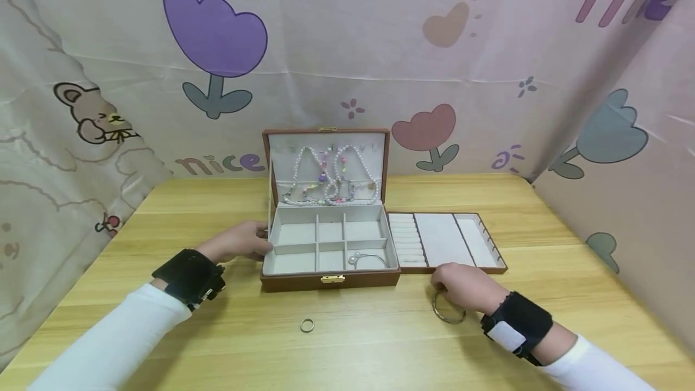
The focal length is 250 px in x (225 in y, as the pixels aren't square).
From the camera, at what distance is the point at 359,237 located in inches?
20.79

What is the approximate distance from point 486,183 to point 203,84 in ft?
2.32

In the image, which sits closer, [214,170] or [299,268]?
[299,268]

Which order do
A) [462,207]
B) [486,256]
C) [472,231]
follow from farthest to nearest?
[462,207] > [472,231] > [486,256]

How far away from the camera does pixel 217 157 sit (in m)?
0.61

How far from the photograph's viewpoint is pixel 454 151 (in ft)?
2.15

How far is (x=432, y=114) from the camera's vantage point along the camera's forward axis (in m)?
0.56

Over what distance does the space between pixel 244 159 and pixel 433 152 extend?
47.9cm

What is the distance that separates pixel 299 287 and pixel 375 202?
0.774 ft

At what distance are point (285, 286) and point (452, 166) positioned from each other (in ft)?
1.78

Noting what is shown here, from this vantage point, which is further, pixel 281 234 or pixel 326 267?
pixel 281 234

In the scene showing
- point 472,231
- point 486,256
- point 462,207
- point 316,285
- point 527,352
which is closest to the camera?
point 527,352

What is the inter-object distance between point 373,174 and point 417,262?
8.30 inches

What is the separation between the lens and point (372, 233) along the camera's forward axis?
54.1cm

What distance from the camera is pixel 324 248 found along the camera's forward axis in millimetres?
488

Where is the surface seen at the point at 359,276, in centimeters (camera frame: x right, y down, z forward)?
(0.8, 15.3, 41.9)

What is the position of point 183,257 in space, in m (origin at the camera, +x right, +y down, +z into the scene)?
(-0.216, 0.088, 0.317)

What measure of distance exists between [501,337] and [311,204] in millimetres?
386

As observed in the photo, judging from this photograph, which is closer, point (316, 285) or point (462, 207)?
point (316, 285)

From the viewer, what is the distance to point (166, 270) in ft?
1.01

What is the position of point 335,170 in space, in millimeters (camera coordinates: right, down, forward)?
(-37, -54, 506)

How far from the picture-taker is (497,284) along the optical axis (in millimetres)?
358

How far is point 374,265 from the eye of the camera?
47.9 centimetres
